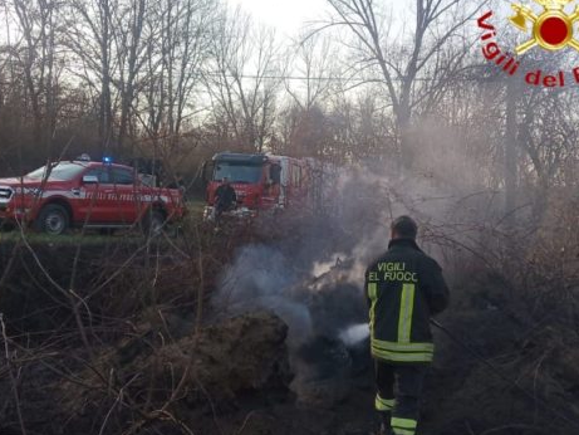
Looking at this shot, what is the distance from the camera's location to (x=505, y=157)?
43.3 feet

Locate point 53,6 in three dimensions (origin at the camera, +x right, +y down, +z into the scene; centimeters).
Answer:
(-306, -272, 880)

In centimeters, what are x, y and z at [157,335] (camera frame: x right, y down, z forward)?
(-114, 101, 589)

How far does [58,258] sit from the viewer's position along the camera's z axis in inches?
394

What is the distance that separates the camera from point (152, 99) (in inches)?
249

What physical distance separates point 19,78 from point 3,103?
41 cm

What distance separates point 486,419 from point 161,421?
278 centimetres

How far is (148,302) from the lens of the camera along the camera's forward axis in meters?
7.91

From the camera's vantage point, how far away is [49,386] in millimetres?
5144

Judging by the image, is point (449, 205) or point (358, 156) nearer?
point (449, 205)

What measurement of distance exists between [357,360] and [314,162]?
5.69 metres

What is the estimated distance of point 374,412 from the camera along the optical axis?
6.27 metres

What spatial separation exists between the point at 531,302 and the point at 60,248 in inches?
264

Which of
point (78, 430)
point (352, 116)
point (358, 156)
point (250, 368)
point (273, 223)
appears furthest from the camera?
point (352, 116)

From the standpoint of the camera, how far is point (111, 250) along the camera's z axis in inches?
377

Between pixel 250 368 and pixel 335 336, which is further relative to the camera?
pixel 335 336

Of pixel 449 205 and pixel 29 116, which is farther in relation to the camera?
pixel 449 205

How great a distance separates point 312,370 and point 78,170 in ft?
29.0

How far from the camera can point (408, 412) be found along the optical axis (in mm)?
5146

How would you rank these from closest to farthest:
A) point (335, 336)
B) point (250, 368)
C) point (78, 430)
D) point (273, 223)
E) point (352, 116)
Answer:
1. point (78, 430)
2. point (250, 368)
3. point (335, 336)
4. point (273, 223)
5. point (352, 116)

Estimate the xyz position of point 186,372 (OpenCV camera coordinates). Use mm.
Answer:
(-636, 957, 4226)

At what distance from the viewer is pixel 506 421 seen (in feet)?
19.1

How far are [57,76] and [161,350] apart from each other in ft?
19.8
